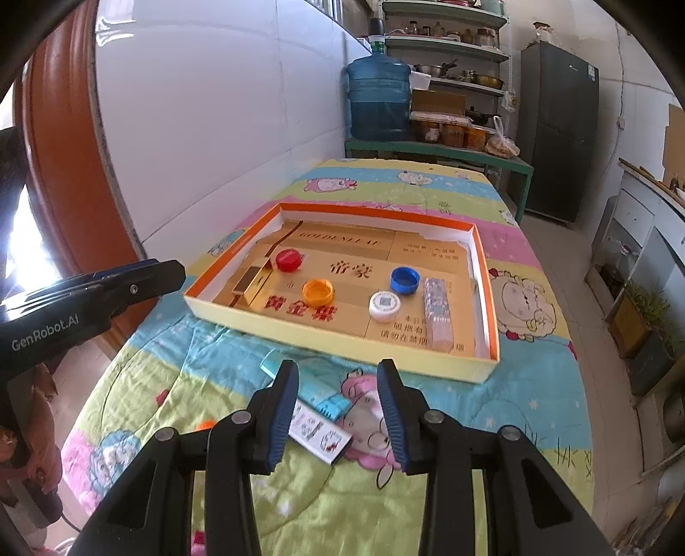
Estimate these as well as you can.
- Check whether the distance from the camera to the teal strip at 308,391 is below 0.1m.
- no
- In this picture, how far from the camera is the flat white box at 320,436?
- 0.163m
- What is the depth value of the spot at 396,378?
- 0.102m
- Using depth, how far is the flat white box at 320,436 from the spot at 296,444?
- 0.021m
